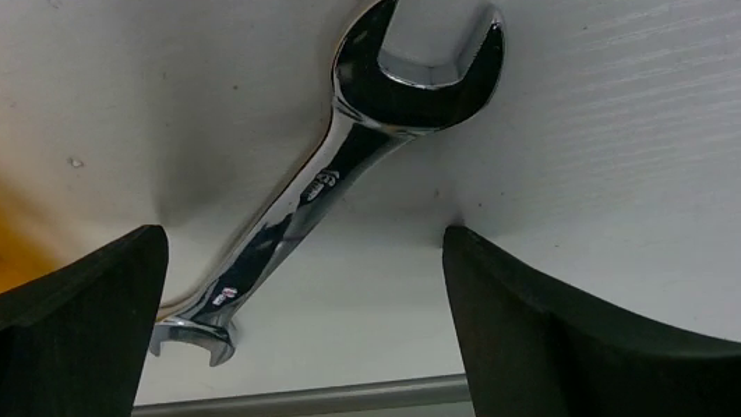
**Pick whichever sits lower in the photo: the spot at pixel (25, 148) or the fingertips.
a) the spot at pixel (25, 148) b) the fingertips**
b)

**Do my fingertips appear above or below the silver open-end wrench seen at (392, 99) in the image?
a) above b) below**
b)

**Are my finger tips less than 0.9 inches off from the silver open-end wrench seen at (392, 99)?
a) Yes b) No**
b)

